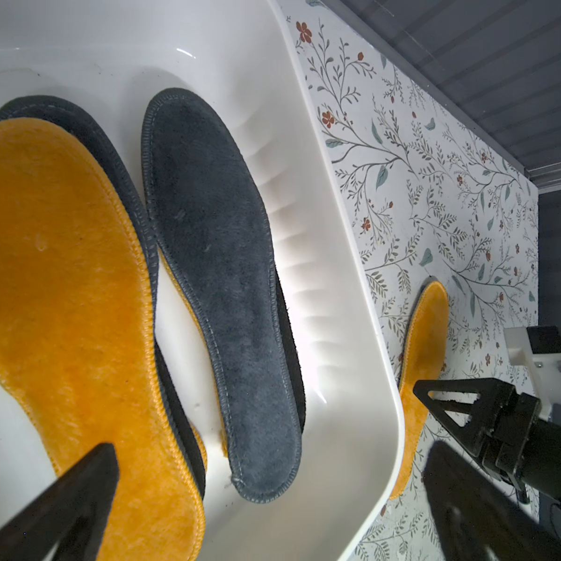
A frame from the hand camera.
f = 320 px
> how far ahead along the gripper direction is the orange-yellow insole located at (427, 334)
24.5 centimeters in the pointing direction.
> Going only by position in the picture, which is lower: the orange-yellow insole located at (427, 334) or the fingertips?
In the picture, the fingertips appear lower than the orange-yellow insole located at (427, 334).
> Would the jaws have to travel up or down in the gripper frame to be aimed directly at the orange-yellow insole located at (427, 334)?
You'd move down.
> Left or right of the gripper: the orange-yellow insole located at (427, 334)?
Easy: right.
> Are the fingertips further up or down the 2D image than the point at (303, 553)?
The fingertips are further up in the 2D image.
